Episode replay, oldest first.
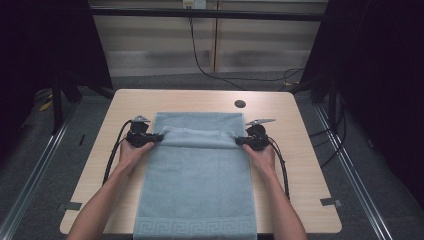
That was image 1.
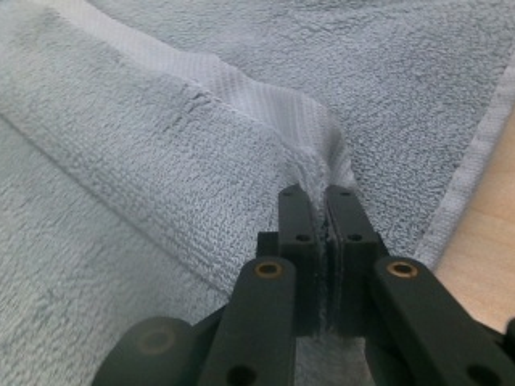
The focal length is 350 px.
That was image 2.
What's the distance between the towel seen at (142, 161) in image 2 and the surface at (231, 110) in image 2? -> 4.1cm.
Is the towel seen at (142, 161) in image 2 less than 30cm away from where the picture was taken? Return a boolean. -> True
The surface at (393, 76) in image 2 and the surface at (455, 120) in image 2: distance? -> 3.3cm.
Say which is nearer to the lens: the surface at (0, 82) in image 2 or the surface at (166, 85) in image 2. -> The surface at (166, 85) in image 2.
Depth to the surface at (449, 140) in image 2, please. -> 10.2cm.
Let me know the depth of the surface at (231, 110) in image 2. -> 14.6cm.
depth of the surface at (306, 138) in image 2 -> 11.6cm.
